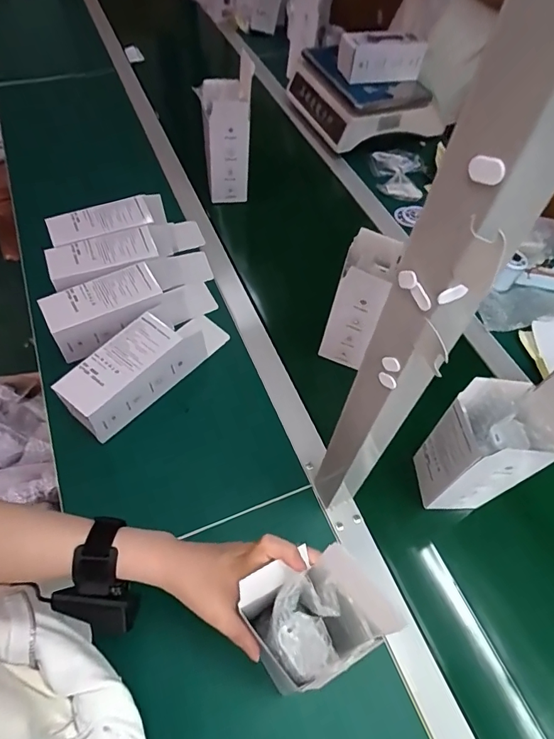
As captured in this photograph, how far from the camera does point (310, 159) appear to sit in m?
1.313

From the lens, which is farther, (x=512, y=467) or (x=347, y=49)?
(x=347, y=49)

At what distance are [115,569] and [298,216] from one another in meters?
1.353

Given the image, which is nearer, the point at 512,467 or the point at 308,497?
the point at 512,467

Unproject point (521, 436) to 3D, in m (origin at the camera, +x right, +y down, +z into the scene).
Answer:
(0.243, 0.066, 0.441)

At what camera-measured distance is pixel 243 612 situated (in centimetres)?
35.9

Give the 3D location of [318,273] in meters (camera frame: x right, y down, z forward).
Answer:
(0.161, -0.376, 1.743)

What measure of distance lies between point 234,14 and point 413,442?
1457 mm

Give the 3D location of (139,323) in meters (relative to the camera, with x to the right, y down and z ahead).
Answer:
(-0.190, -0.064, 0.615)

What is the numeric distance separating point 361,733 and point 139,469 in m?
0.409

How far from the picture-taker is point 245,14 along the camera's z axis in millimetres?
1387

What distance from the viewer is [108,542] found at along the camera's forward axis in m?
0.371

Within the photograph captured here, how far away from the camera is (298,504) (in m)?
0.573

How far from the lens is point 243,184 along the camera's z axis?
852 mm

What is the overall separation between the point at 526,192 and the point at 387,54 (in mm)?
931

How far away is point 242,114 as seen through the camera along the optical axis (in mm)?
742

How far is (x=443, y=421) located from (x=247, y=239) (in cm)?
113.6

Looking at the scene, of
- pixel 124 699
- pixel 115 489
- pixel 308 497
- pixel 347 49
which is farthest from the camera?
pixel 347 49

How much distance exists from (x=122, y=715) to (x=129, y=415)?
33.2 centimetres

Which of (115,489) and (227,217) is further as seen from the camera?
(227,217)

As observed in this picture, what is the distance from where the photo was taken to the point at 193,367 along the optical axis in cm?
65.5

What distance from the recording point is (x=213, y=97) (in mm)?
752

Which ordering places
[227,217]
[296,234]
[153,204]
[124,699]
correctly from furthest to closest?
[296,234] → [227,217] → [153,204] → [124,699]
